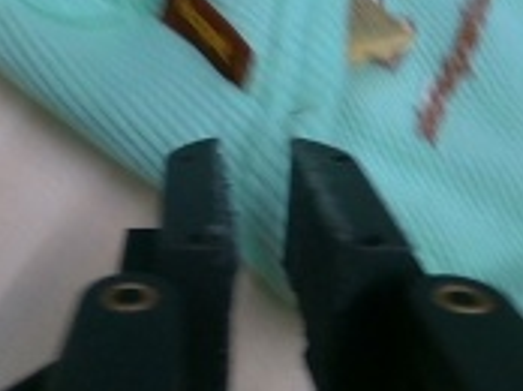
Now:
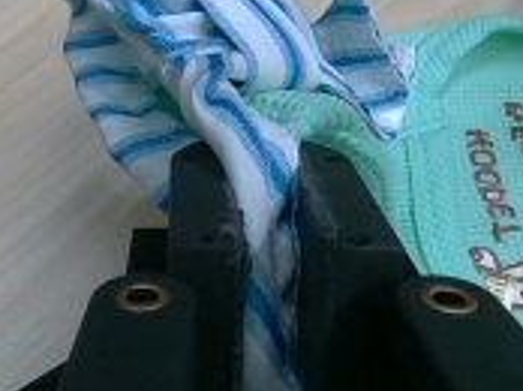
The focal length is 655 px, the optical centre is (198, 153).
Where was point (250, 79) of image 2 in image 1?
out of view
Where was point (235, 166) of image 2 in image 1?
moved
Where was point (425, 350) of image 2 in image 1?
on the gripper
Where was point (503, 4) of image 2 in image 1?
out of view
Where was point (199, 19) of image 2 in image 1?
out of view
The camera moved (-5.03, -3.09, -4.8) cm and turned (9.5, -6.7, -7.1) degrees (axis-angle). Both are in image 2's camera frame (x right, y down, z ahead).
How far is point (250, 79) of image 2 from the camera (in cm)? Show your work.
In image 1: out of view, so can't triangulate
Estimated depth ≈ 10.2 cm
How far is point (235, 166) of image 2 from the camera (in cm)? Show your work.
In image 1: it moved, so can't triangulate
Estimated depth ≈ 9.3 cm
